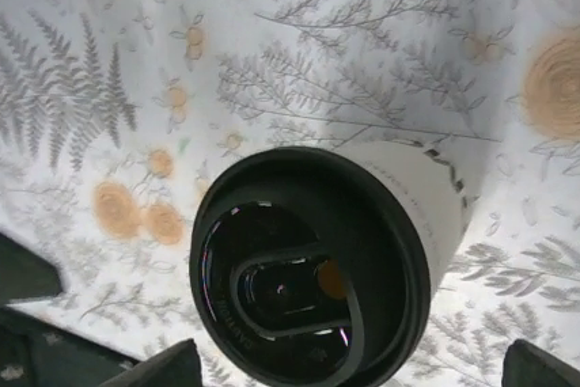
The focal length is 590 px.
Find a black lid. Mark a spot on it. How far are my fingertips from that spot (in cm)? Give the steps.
Where the fingertips would meet: at (351, 349), depth ≈ 14.9 cm
Black lid: at (307, 276), depth ≈ 18.4 cm
Ahead = object depth - fingertip depth = 18.4 - 14.9 = 3.5 cm
Right of the fingertips ≈ -1.4 cm
Down from the fingertips ≈ -1.9 cm
Straight-line distance = sqrt(ahead^2 + right^2 + down^2) = sqrt(3.5^2 + (-1.4)^2 + (-1.9)^2) = 4.2 cm
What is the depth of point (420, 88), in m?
0.275
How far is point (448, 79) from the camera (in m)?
0.268
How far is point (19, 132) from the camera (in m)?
0.401
